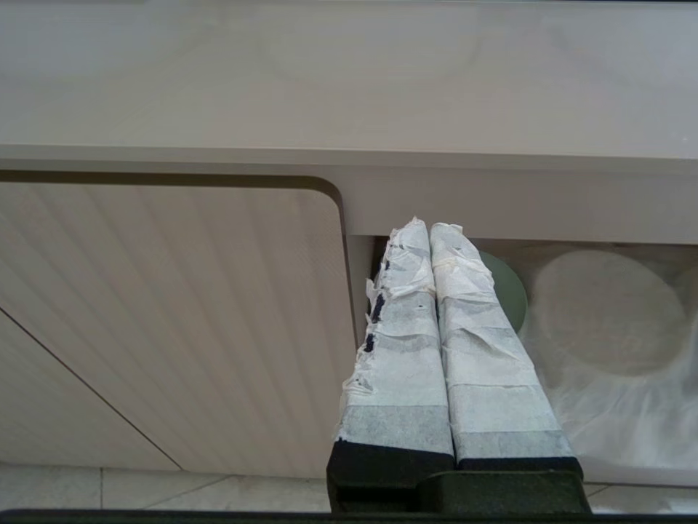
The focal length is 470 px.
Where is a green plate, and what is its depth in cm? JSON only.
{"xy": [509, 288], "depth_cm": 74.7}
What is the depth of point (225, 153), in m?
0.338
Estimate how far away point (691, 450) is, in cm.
70.6
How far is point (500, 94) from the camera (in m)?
0.373
